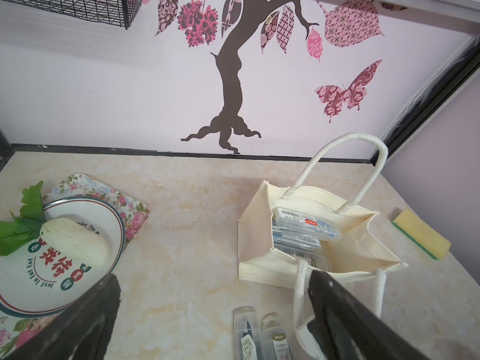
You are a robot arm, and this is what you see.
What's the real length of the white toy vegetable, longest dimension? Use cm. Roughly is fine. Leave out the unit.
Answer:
12
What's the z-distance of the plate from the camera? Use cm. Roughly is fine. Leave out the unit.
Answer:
32
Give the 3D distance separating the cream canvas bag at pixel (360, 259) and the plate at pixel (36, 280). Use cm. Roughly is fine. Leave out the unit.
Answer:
55
